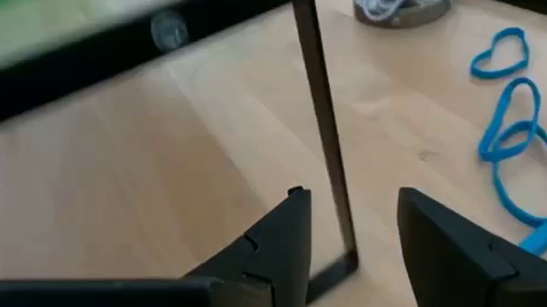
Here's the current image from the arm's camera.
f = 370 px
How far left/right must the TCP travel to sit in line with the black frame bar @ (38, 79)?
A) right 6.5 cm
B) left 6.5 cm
B
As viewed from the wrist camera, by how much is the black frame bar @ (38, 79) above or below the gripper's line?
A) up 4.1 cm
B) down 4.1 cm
A
